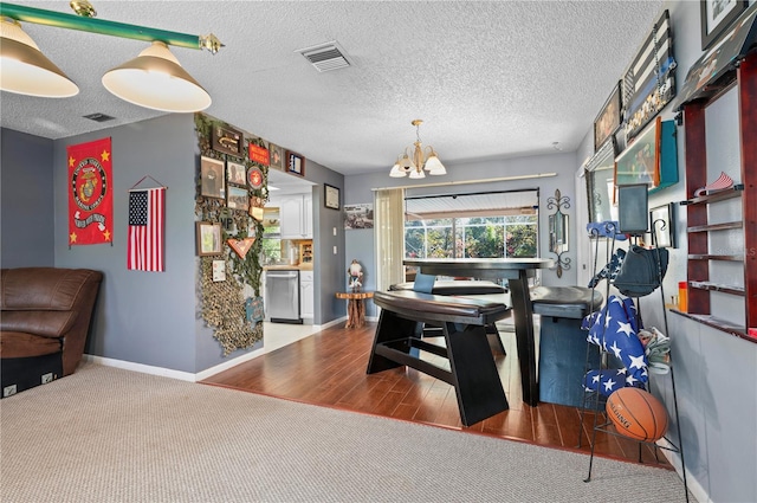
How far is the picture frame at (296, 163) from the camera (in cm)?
460.9
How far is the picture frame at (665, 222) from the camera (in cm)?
187.2
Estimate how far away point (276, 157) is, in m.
4.277
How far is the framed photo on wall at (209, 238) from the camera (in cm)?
327.3
